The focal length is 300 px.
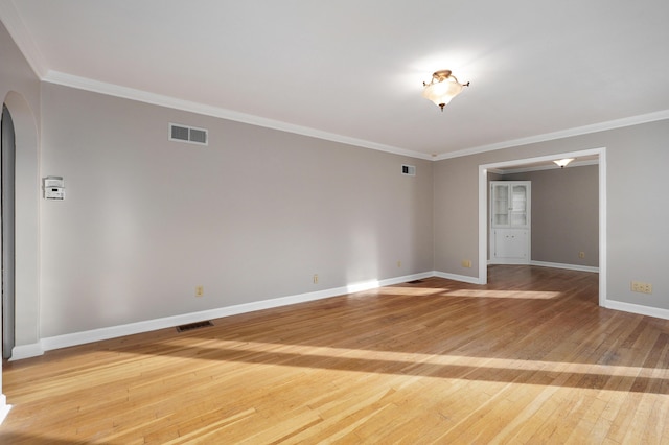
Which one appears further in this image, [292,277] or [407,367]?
[292,277]

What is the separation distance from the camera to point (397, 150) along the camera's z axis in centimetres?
595

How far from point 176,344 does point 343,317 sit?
197 centimetres

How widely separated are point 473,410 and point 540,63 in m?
2.91

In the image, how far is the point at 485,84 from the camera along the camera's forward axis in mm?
3074

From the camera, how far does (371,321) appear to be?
381 centimetres

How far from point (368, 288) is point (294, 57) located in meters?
4.03

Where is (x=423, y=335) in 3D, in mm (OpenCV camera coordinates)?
(998, 1266, 3332)

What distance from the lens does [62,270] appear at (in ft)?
9.70

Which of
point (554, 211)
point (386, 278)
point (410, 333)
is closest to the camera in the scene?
point (410, 333)

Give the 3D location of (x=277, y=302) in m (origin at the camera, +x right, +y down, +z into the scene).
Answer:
(-0.84, 1.17, 4.38)

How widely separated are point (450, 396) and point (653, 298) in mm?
3894

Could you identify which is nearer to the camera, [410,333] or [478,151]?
[410,333]

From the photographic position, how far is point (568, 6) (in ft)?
6.40

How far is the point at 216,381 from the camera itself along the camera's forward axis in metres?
2.38

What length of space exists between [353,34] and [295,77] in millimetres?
881

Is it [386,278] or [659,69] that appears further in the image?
[386,278]

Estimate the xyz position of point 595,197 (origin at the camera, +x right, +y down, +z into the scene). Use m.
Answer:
(6.15, -0.58, 7.04)

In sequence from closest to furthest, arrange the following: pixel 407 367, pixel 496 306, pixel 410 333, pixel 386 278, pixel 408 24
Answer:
pixel 408 24, pixel 407 367, pixel 410 333, pixel 496 306, pixel 386 278

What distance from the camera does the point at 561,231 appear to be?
7582mm

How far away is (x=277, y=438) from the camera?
1.76 meters

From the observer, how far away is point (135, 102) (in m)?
3.34

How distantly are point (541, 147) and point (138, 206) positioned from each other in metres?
6.05
